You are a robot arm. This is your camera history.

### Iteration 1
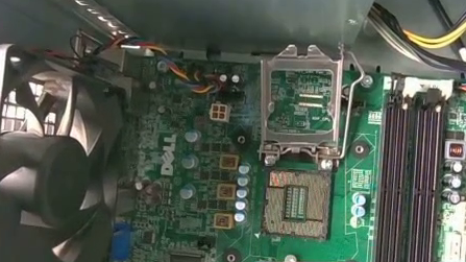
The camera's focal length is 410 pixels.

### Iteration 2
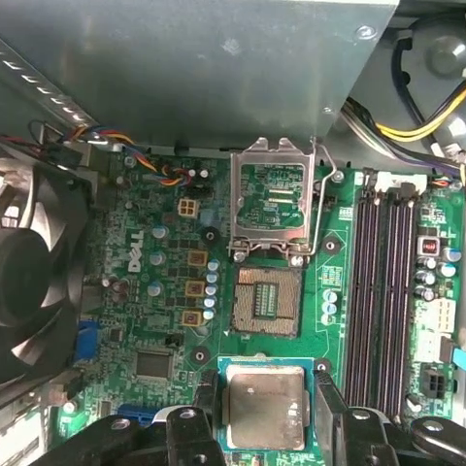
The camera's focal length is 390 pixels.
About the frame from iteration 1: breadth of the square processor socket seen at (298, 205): 40 mm
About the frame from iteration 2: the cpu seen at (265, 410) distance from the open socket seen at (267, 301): 92 mm
